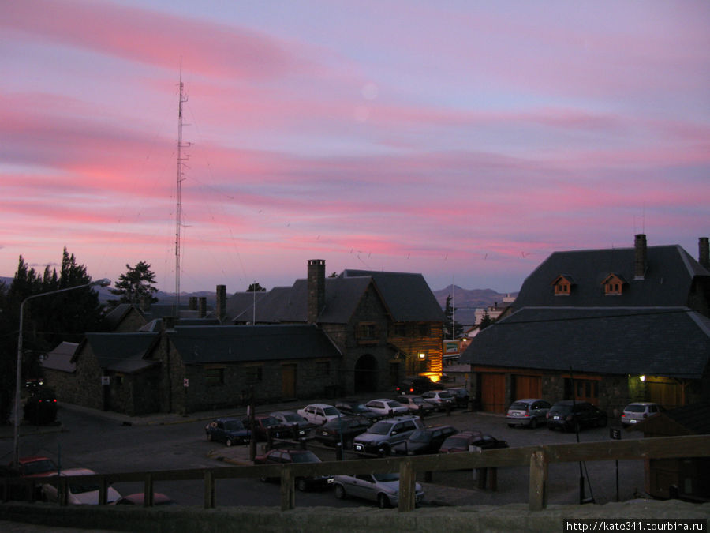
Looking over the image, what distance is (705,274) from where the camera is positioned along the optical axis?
1822 inches

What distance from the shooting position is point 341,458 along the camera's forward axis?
27688 millimetres

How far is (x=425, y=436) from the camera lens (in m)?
29.9

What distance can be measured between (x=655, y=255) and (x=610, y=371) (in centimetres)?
1491

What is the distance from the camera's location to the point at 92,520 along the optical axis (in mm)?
13836

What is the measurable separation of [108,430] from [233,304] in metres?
35.0

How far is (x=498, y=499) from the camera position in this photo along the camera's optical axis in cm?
2155

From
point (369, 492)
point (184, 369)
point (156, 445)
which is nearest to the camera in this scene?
point (369, 492)

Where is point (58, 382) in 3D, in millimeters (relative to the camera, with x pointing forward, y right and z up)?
(52375, -24547, -9610)

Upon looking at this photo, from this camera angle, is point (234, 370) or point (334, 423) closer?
point (334, 423)

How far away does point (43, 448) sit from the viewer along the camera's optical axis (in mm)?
32375

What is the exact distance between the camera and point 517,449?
21.1 feet

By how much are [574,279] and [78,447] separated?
37.1 meters

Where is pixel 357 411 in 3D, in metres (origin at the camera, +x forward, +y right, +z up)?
(41.34, 0.18, -9.44)

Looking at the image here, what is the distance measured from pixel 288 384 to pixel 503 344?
57.5ft

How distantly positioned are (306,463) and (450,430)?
23.8m

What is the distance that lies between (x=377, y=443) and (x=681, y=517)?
2543 centimetres

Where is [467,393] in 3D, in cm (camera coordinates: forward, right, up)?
(4872, 867, -979)

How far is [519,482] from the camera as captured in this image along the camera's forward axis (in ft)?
80.2

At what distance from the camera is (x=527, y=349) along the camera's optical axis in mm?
41938

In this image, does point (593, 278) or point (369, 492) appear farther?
point (593, 278)

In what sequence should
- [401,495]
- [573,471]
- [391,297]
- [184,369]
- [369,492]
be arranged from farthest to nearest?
[391,297] → [184,369] → [573,471] → [369,492] → [401,495]

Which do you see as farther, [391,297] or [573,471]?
[391,297]
